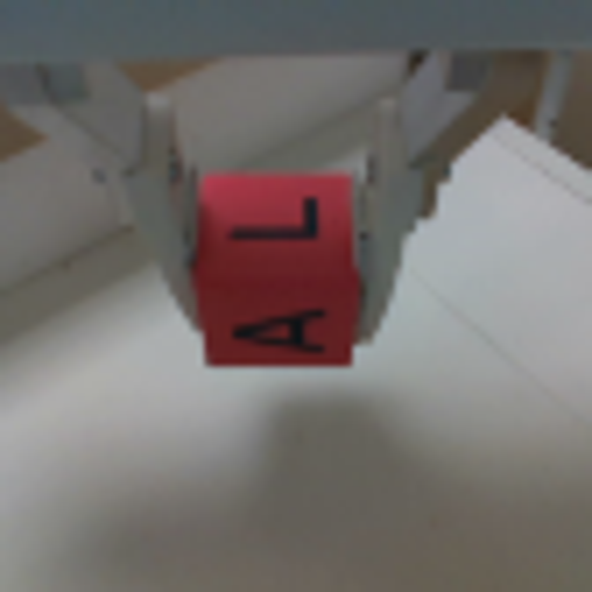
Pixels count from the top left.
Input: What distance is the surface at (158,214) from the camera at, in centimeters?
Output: Depth: 15.5 cm.
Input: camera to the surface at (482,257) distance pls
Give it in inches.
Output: 10.6 in or so.
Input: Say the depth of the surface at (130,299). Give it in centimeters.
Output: Maybe 26.8 cm.
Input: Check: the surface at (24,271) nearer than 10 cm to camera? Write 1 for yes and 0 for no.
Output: 0
